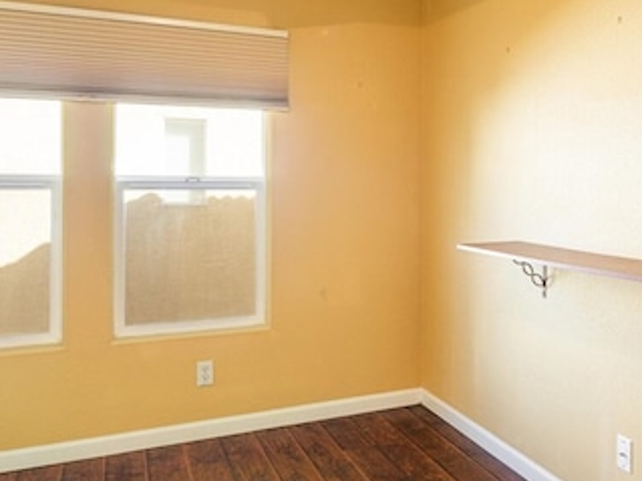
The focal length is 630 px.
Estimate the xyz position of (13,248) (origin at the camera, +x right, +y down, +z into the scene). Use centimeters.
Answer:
(-137, 4, 310)

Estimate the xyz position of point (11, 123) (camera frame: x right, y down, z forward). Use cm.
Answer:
(-136, -52, 307)

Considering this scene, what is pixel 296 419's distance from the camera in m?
3.46

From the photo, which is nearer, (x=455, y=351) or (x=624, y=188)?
(x=624, y=188)

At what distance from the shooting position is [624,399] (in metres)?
2.13

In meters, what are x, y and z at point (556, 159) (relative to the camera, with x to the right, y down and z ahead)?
(0.97, -0.33, 2.48)

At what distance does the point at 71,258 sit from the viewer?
3132 millimetres

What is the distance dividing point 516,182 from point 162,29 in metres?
1.83

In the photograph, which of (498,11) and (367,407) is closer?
(498,11)

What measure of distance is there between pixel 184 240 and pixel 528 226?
5.64 feet

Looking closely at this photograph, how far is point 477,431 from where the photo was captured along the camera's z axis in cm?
308

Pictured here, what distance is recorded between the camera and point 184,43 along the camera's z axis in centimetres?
321

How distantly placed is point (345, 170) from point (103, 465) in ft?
6.20

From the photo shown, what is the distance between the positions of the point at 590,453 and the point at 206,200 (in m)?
2.19

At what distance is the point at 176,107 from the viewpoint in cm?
327

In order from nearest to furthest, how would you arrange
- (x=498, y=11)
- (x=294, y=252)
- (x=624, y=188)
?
(x=624, y=188) < (x=498, y=11) < (x=294, y=252)

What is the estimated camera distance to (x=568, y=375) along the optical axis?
243 cm

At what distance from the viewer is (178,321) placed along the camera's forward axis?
10.9 ft

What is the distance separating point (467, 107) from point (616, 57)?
1.06m

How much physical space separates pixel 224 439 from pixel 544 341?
171cm

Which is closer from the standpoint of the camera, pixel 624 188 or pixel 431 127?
pixel 624 188

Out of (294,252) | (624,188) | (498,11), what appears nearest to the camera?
(624,188)

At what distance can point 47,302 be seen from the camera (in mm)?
3134
